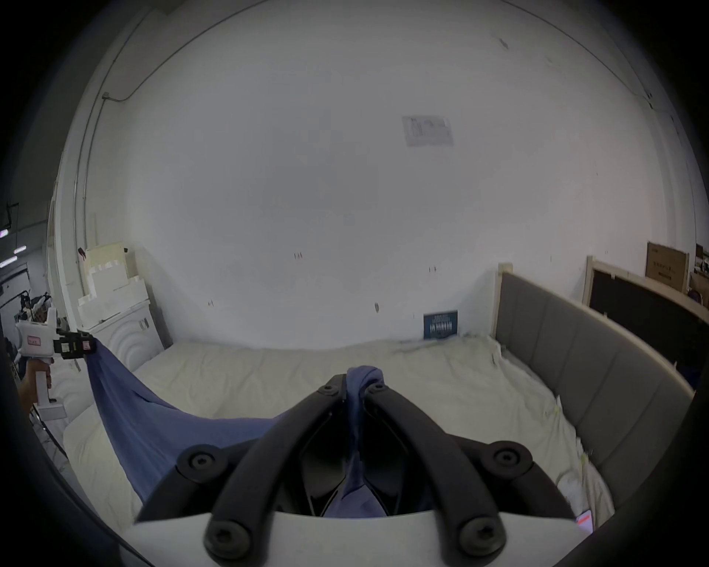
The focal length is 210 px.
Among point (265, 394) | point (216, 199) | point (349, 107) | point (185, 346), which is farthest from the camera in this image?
point (185, 346)

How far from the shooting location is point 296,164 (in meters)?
0.843

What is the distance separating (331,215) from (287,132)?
482 mm

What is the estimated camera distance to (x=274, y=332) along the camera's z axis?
1.070 metres

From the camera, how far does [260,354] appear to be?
99.0 cm

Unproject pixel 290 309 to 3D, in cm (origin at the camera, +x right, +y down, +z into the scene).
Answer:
(-32.5, 13.1, 102.8)

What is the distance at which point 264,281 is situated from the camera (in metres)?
1.006

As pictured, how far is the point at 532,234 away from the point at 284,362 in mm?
1389

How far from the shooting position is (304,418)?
6.5 cm

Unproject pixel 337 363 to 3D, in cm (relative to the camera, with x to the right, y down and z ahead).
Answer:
(-7.7, 34.6, 87.6)

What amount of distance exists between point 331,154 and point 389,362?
937 millimetres

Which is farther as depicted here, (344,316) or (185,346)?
(185,346)

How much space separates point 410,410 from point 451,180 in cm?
97.9

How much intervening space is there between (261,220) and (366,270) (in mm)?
560

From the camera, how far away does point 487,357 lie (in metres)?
0.688

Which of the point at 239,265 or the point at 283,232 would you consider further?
the point at 239,265

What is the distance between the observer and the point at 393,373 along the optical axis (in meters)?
0.748

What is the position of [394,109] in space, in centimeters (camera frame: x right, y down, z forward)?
(18.0, -79.2, 72.8)

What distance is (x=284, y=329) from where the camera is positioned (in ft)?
3.475

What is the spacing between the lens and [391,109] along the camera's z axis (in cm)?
72.9

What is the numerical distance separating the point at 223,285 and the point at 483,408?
1307 mm

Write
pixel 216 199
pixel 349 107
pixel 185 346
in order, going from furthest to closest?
pixel 185 346
pixel 216 199
pixel 349 107
